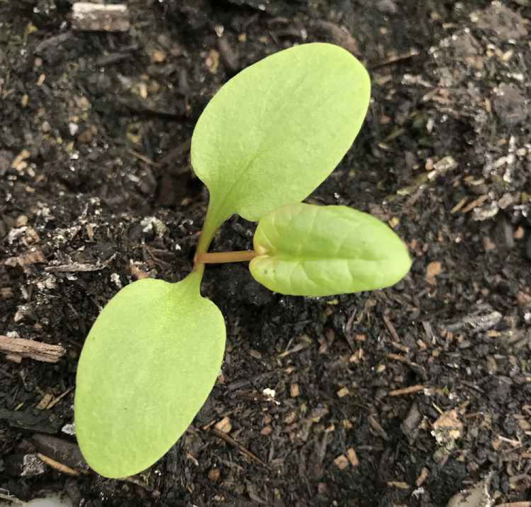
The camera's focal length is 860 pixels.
### How wide does the hand have to open to take the oval leaf at column 146, row 373 in millimetres? Roughly is fine.
12 millimeters

### What's the biggest dimension of the oval leaf at column 146, row 373?
A) 43 millimeters B) 9 millimeters C) 20 millimeters
C)

### how far away is the oval leaf at column 146, row 373 from the camera in this shot
A) 122 millimeters B) 305 millimeters C) 77 millimeters D) 193 millimeters
C)

### What would the young plant measure tip to tip?
A) 198 millimeters B) 45 millimeters C) 417 millimeters D) 94 millimeters
B)

